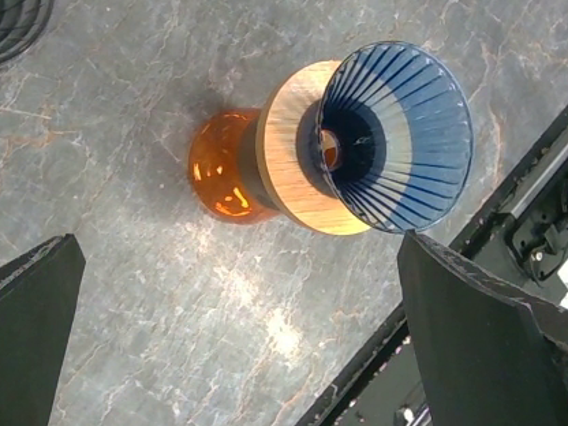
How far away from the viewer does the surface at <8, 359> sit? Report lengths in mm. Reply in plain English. Along the camera's viewing axis, the surface at <8, 359> is 102 millimeters out.
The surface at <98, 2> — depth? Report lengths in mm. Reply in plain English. Along the camera's viewing axis, the surface at <98, 2> is 409 millimeters out.
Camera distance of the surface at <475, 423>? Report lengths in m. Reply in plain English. The surface at <475, 423> sits 0.107 meters from the camera.
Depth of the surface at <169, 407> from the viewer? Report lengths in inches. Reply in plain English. The depth of the surface at <169, 407> is 17.3 inches.
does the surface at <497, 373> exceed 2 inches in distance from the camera Yes
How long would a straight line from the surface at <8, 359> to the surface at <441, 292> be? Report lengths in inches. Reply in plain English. Taking depth into account, the surface at <8, 359> and the surface at <441, 292> are 3.3 inches apart.
